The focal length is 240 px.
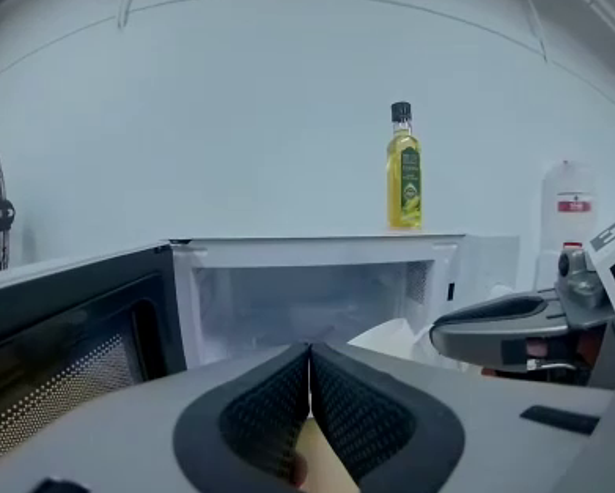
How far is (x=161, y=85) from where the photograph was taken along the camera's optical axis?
616 mm

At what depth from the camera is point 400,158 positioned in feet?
1.108

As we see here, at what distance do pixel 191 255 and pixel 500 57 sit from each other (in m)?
1.414

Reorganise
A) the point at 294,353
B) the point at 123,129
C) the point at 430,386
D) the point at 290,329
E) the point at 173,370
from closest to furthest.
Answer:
the point at 430,386 < the point at 294,353 < the point at 173,370 < the point at 290,329 < the point at 123,129

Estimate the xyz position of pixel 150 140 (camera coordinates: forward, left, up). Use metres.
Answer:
(0.631, 0.503, 0.330)

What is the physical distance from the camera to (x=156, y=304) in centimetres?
18.2

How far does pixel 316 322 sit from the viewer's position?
49.1 cm

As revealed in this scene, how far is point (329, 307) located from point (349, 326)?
78mm

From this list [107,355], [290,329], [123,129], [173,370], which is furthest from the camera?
[123,129]

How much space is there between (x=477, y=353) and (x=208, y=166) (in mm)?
734

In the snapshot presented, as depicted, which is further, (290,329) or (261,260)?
(290,329)

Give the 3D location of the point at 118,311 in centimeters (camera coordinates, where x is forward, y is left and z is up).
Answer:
(13.9, 13.2, -4.7)

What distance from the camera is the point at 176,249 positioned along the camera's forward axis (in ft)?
0.725

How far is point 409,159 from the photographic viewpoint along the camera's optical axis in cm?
33.7

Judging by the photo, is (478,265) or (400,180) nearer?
(478,265)

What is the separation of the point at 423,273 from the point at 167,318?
296 millimetres

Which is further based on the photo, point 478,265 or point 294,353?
point 478,265

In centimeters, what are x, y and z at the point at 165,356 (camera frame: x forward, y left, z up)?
(19.2, 13.0, -10.4)

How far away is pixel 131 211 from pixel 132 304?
2.198ft

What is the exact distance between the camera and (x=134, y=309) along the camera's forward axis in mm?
158

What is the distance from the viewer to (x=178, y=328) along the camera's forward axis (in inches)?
8.52

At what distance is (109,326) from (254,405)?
135 mm

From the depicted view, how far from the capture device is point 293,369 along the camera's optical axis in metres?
0.093
